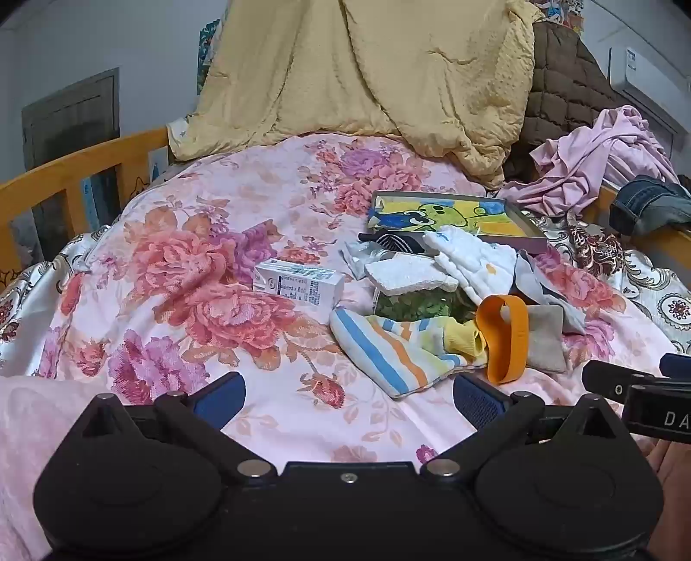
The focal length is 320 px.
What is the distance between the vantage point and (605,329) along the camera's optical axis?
0.347 metres

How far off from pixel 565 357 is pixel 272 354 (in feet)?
1.119

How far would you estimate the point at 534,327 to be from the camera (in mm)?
352

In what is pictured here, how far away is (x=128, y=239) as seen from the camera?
0.339 meters

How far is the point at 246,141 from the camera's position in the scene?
2.679 ft

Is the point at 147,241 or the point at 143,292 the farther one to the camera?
the point at 147,241

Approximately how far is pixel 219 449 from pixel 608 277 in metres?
0.593

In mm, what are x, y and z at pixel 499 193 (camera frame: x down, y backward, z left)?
(-286, -790, -413)

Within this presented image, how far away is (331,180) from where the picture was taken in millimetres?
775

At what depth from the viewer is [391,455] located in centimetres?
21.1

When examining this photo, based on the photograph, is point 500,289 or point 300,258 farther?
point 300,258

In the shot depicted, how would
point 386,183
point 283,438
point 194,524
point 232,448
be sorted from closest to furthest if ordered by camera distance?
point 194,524 < point 232,448 < point 283,438 < point 386,183

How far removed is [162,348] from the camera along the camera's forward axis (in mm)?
266

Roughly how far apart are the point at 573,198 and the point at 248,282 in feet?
2.364

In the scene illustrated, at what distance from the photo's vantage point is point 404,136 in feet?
2.804

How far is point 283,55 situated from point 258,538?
126.3cm

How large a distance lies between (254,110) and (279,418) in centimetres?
101.2

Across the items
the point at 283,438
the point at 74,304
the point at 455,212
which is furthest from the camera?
the point at 455,212

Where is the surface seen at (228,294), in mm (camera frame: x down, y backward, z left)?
(-4, -360, 141)

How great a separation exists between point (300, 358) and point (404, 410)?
109 millimetres

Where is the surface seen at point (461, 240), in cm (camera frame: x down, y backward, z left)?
(-6.9, -36.9, -13.5)

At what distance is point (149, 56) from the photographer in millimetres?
973

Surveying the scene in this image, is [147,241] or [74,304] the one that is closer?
[74,304]
